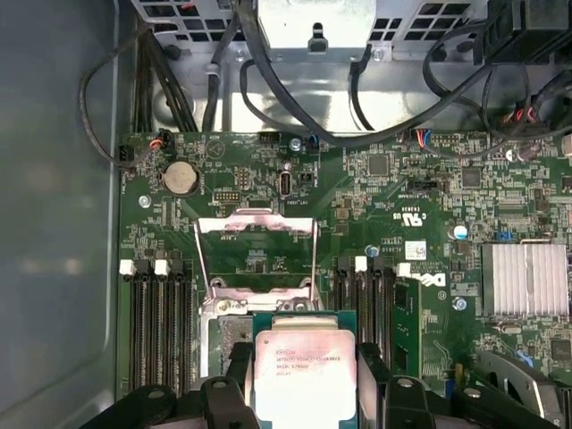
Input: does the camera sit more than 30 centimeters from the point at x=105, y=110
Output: no
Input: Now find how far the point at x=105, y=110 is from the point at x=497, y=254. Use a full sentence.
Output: The point at x=497, y=254 and the point at x=105, y=110 are 24.8 centimeters apart.
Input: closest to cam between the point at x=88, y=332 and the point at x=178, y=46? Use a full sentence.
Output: Of the point at x=88, y=332 and the point at x=178, y=46, the camera is closer to the point at x=88, y=332.
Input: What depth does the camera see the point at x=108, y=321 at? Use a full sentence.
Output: Relative to the camera, the point at x=108, y=321 sits at a depth of 21.2 centimeters.
